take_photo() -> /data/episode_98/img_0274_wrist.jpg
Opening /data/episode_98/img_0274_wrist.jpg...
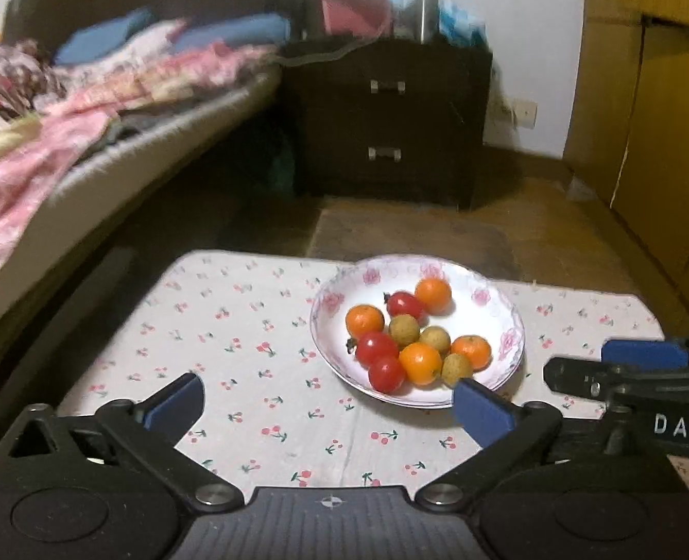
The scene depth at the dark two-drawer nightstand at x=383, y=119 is 1001 millimetres.
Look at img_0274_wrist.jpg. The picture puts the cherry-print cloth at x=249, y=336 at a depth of 344 millimetres.
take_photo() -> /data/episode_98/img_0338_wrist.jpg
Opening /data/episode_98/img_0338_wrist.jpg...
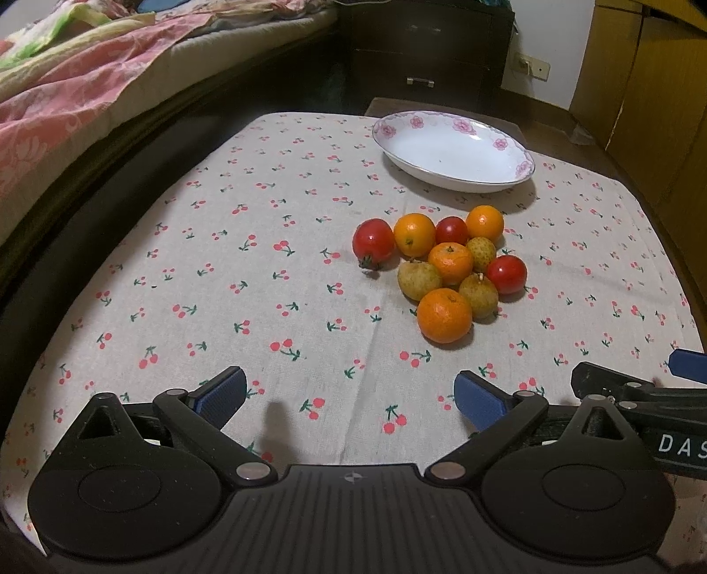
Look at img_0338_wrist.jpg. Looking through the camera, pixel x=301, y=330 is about 209 millimetres away.
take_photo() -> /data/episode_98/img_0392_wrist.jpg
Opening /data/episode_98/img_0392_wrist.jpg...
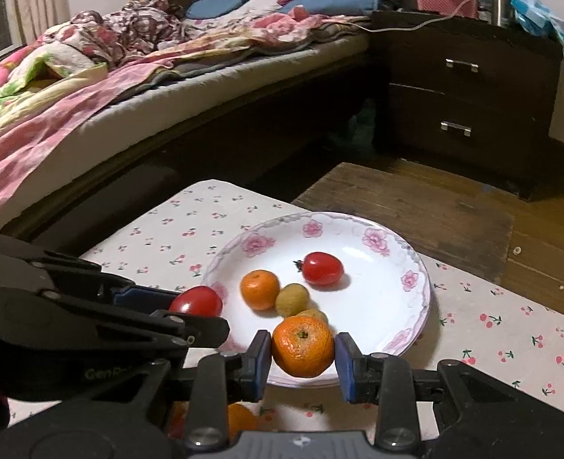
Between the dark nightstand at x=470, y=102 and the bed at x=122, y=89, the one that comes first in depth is the bed.
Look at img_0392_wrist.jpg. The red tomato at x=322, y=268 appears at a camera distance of 276 millimetres.
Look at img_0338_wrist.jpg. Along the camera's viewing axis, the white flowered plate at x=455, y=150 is 362 millimetres out.
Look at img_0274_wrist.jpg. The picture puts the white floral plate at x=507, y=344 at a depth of 307 millimetres.
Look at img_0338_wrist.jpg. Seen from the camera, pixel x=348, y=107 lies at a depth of 1063 millimetres.
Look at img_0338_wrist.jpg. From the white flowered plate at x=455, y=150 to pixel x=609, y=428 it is 371 millimetres.
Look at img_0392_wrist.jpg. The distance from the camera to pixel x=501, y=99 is 706 millimetres.
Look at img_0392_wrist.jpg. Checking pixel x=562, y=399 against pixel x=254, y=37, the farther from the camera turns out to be pixel x=254, y=37.
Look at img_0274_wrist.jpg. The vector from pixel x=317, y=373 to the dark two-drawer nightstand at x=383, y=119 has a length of 874 millimetres.
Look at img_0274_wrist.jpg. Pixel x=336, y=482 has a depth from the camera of 234 millimetres.
